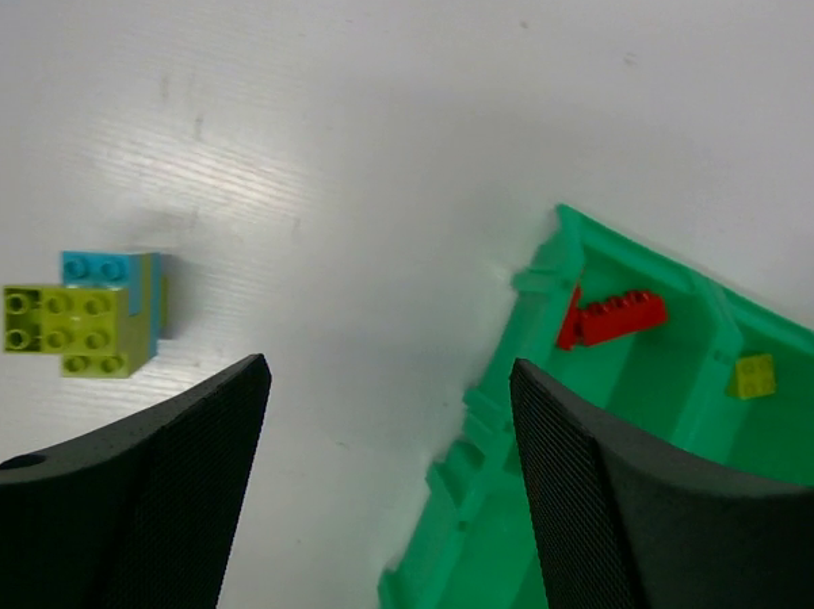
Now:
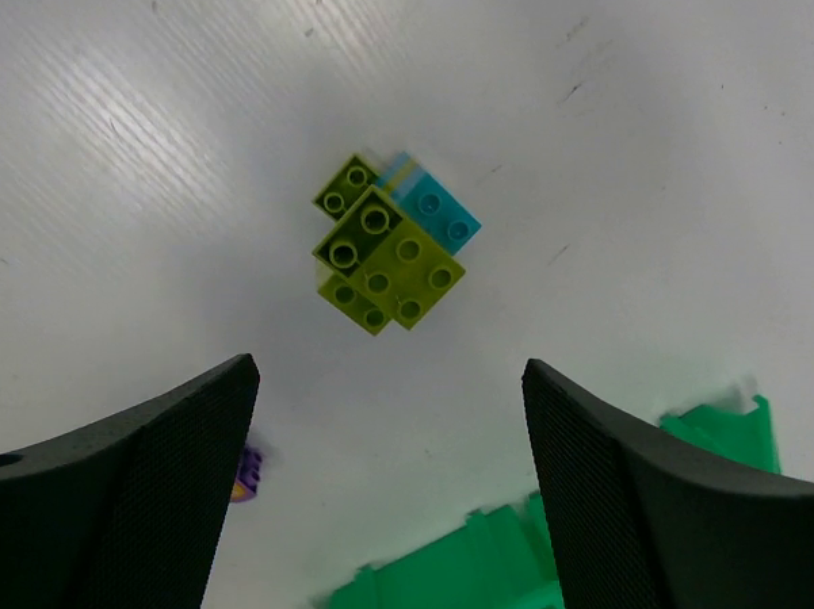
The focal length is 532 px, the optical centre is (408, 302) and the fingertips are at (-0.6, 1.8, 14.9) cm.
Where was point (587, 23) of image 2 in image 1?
[170, 76]
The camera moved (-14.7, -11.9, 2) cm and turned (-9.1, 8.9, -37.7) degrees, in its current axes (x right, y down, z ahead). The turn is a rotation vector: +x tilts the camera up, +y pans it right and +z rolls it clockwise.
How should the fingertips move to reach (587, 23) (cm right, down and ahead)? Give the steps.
In image 1: (170, 76)
Lens distortion: small
Corrected for the turn = (170, 76) rotated by (9.1, -8.9, 37.7) degrees = (295, -195)
Shift in x = 295 − 587 = -292 px
Pixels from centre = 295 − 408 = -113 px
Depth = (focal length × move right − pixels from centre × move ahead) / shift = (532 × (-14.7) − (-113) × 2) / (-292) = (-7820.4 − (-226)) / (-292) = -7594.4 / (-292) = 26.0 cm
Right of the camera ≈ 8.8 cm
Down from the camera ≈ -13.8 cm
From the fingertips = (right, down, depth) − fingertips = (8.8, -13.8, 26.0) − (-0.6, 1.8, 14.9) = (9.4, -15.6, 11.1) cm
Would the fingertips close on that exact spot? no
